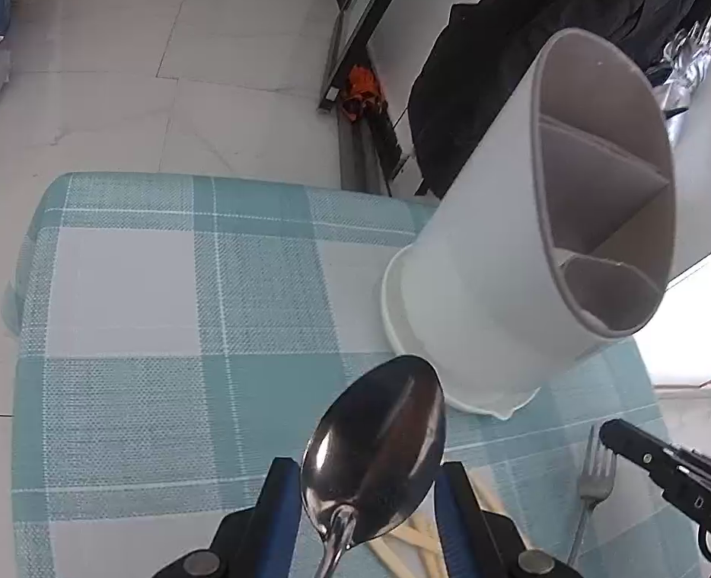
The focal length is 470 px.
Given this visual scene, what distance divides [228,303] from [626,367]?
31.4cm

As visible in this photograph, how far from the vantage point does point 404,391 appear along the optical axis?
0.424 ft

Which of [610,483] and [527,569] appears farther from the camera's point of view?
[610,483]

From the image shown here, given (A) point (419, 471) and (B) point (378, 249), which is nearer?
(A) point (419, 471)

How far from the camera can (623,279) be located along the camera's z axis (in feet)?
0.62

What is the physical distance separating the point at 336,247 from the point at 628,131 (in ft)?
0.58

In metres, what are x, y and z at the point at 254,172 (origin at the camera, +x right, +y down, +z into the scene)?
(-0.192, -0.228, 0.874)

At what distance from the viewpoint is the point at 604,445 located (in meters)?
0.25

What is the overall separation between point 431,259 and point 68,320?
0.17 meters

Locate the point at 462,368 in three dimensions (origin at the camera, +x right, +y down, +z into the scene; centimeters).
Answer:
(5.1, 3.7, 21.8)

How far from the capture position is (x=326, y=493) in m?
0.12

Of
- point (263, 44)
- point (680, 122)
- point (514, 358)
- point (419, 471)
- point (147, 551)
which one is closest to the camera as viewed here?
point (419, 471)

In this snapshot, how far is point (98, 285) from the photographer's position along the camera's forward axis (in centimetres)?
20.1

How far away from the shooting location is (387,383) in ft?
0.43

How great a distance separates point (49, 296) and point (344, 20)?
52.75 inches

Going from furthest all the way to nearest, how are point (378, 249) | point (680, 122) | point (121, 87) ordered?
point (121, 87)
point (680, 122)
point (378, 249)

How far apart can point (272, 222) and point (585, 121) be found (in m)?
0.18

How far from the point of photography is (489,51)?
0.47 meters

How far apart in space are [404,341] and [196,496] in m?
0.12

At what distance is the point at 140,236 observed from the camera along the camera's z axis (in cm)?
22.6

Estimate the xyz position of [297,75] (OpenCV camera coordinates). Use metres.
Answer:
(-0.149, -0.558, 1.122)

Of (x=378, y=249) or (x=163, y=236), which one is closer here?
(x=163, y=236)

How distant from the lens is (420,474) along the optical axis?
12.2cm
